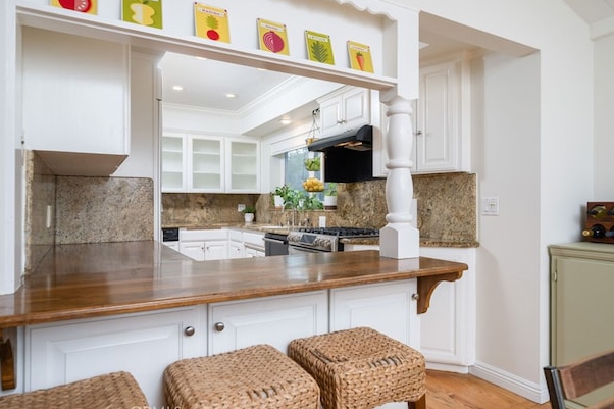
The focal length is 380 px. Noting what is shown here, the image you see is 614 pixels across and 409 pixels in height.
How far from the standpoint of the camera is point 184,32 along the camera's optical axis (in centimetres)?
130

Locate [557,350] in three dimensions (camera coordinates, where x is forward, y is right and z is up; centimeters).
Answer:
(232, 153, -89)

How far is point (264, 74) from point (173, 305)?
127 inches

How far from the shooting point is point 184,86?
422 cm

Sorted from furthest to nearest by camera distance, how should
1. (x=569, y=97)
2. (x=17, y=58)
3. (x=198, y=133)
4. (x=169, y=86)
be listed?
1. (x=198, y=133)
2. (x=169, y=86)
3. (x=569, y=97)
4. (x=17, y=58)

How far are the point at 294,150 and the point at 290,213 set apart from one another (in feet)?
2.81

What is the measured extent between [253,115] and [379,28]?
3451mm

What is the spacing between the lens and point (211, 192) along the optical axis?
5.33 meters

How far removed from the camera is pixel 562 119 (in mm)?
2444

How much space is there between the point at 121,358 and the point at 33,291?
31 cm

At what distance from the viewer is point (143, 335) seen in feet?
3.78

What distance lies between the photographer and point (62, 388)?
985mm

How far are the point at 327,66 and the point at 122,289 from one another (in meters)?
1.11

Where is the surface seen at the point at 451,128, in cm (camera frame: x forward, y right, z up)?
(274, 104, 55)

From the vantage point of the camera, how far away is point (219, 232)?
496 centimetres

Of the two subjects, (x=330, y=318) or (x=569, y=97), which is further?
(x=569, y=97)

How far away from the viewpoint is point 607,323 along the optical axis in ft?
6.92

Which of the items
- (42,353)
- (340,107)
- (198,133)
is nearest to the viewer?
(42,353)

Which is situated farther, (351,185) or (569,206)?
(351,185)

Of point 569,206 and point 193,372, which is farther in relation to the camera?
point 569,206

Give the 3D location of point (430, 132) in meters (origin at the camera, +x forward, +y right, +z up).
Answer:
(2.85, 0.93, 0.55)

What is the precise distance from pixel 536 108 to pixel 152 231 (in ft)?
9.01

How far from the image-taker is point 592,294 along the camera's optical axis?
2172 mm
